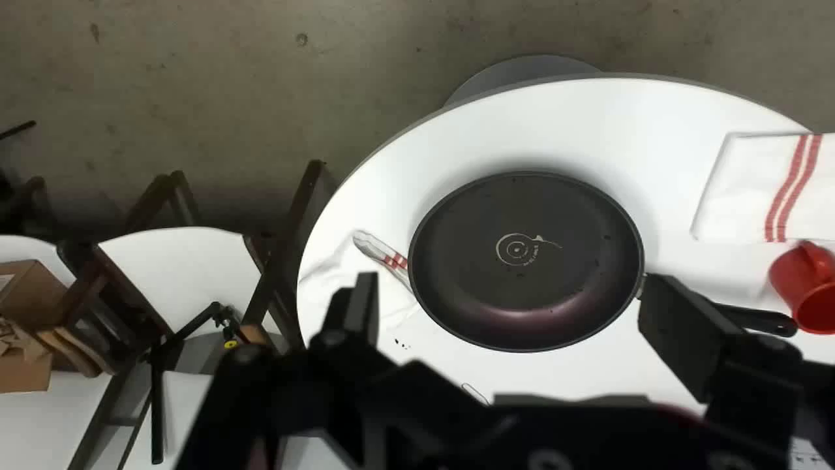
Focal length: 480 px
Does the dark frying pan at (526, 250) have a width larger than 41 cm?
no

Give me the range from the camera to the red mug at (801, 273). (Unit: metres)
0.617

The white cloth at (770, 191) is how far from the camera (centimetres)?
59.1

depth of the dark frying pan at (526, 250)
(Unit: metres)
0.711

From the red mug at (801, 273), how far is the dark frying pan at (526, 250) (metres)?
0.347

